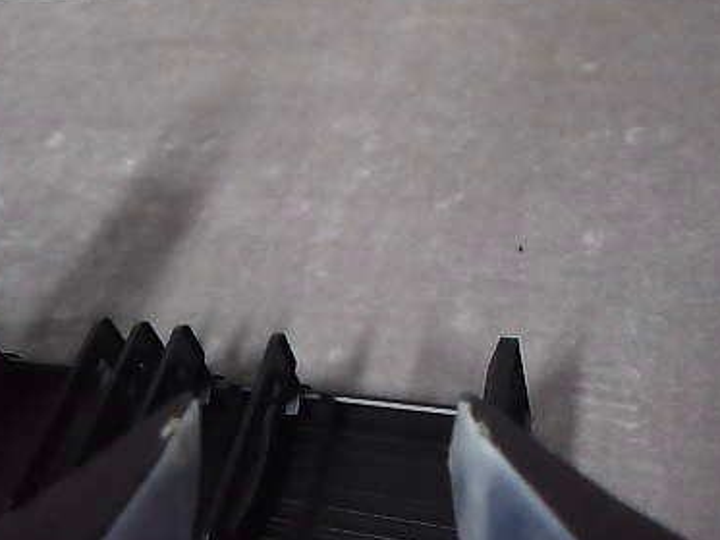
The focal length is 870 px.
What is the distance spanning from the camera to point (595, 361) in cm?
44.6

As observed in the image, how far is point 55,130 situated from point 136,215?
0.451 ft

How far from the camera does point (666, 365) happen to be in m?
0.436

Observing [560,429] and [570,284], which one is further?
[570,284]

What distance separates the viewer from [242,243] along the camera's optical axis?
0.552 m

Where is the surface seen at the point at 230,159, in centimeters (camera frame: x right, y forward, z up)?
(-9.1, 60.5, 7.8)

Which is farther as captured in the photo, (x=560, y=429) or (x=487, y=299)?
(x=487, y=299)

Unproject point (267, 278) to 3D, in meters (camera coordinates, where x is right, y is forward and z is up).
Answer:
(-0.057, 0.530, -0.005)

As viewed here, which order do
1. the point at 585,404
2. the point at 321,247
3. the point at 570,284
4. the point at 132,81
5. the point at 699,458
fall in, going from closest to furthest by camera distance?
the point at 699,458
the point at 585,404
the point at 570,284
the point at 321,247
the point at 132,81

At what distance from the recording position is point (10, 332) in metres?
0.549

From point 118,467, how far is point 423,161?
0.474 metres

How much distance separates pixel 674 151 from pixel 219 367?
294 millimetres

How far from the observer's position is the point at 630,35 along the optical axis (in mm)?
589

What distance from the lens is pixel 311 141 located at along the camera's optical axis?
1.958 feet

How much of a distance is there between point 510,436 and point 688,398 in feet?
1.116

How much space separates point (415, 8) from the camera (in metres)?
0.663

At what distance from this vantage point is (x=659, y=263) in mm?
474

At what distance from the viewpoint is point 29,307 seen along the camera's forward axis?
559mm

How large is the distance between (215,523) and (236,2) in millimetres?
500

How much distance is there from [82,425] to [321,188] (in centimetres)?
23.2

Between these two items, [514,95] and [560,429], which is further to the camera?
[514,95]

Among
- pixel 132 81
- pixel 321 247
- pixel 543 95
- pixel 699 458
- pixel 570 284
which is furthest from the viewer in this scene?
pixel 132 81

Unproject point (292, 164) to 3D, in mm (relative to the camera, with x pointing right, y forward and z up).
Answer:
(-46, 587, 72)
